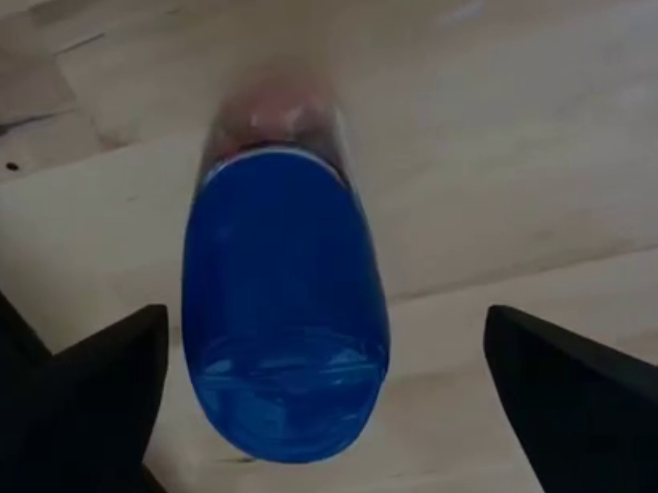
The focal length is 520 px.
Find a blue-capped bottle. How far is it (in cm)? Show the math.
Position in the image: (286, 309)
Opposite edges: (185, 268), (376, 268)
Size in the image = 376 − 185 = 191 px
Actual size ≈ 3.6 cm
Distance = focal length × actual size ÷ size in the image = 520 × 3.6 ÷ 191 = 9.8 cm
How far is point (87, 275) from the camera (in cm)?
20.0
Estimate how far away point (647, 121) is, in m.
0.161
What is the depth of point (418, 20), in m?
0.143
